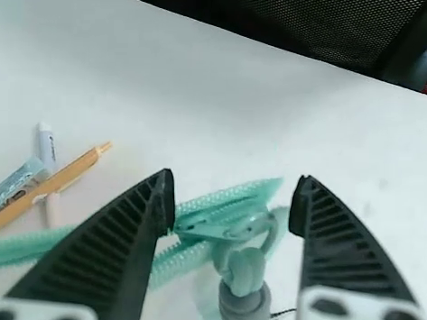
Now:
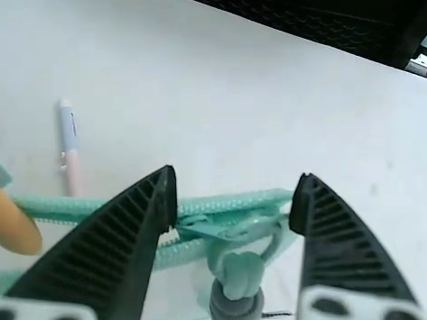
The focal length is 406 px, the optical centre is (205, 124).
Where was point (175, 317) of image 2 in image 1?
out of view
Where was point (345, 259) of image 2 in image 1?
on the gripper
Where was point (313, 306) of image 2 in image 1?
on the gripper
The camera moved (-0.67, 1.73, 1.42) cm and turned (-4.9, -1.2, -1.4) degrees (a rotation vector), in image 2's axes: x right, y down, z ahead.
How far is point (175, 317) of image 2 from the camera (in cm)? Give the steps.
Same point in image 1: out of view, so can't triangulate
Estimated depth ≈ 27.0 cm
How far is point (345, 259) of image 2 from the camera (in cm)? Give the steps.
Same point in image 1: it moves with the camera, so can't triangulate
Estimated depth ≈ 9.3 cm
